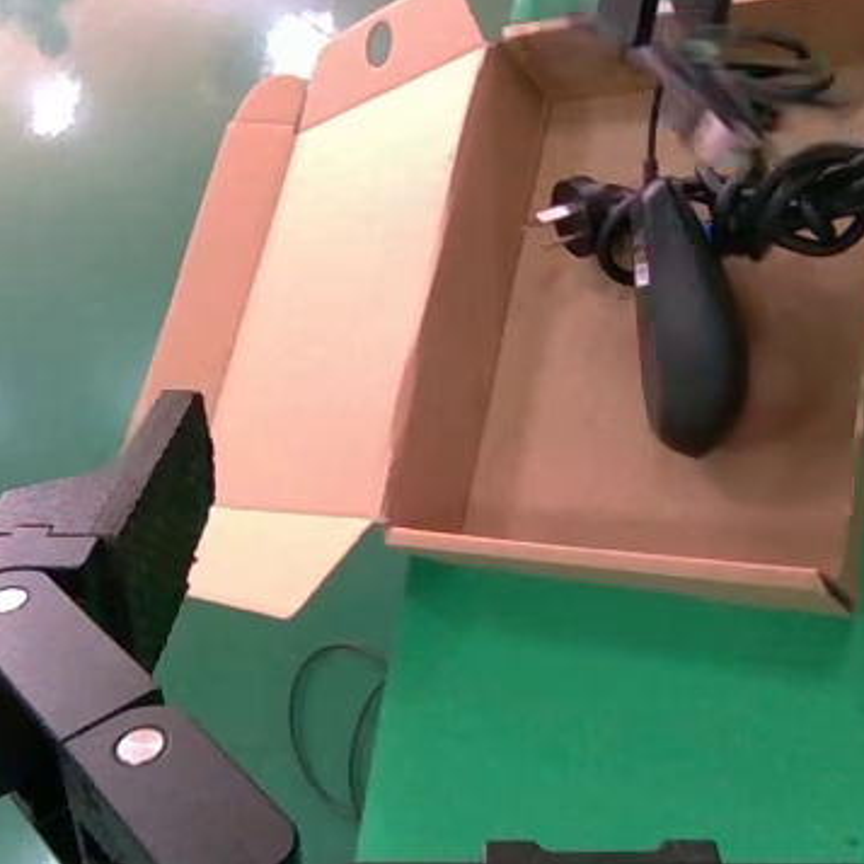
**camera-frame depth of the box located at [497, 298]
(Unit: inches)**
18.8 in

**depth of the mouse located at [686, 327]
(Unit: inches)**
14.6 in

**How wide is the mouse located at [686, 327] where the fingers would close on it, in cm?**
3.6 cm

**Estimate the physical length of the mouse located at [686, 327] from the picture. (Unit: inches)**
3.7 in

